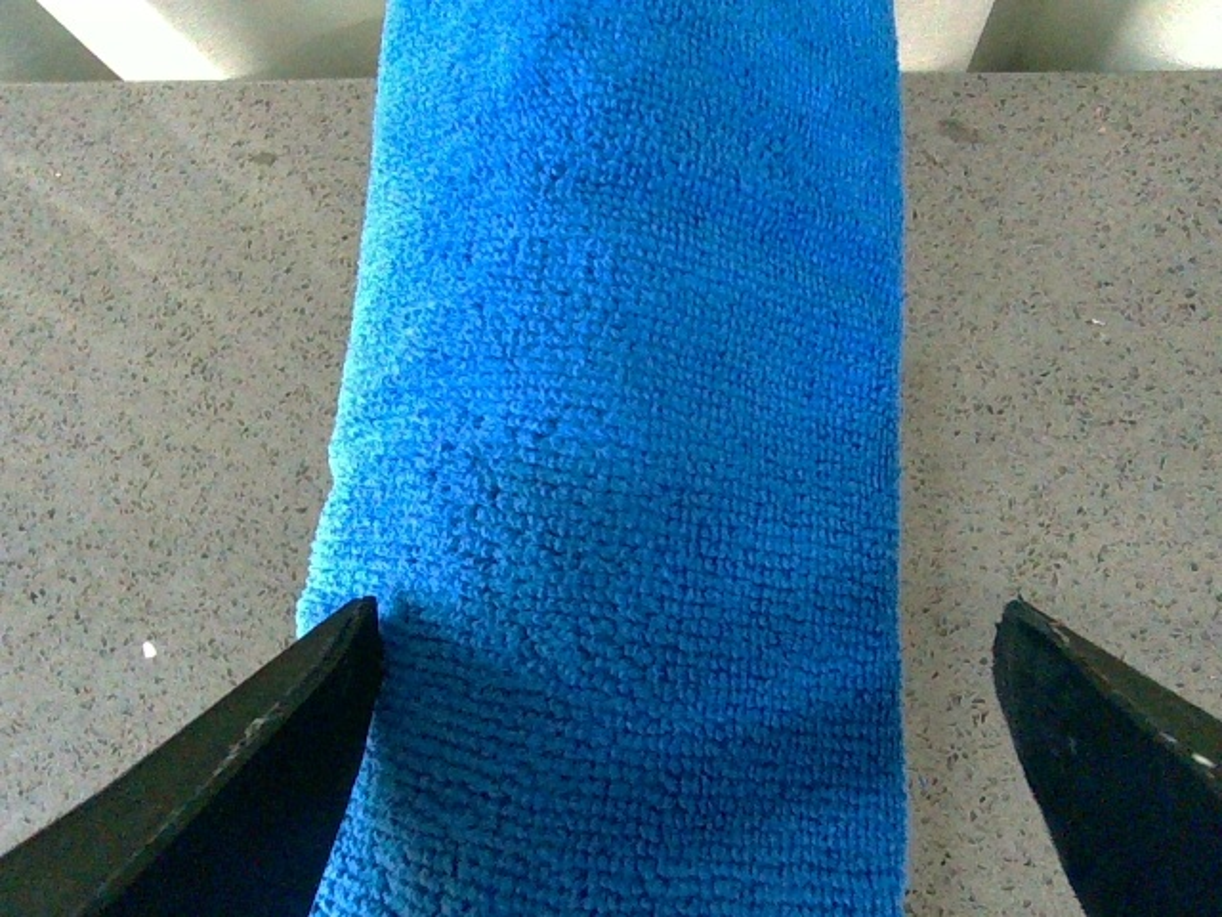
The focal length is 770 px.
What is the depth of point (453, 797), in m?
0.089
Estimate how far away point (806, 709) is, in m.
0.098
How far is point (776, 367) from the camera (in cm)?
10.9
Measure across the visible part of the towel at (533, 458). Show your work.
Physical size ≈ 8.4 cm
Endpoints: (331, 458), (898, 458)
Size in pixels = 898 - 331 = 567 px
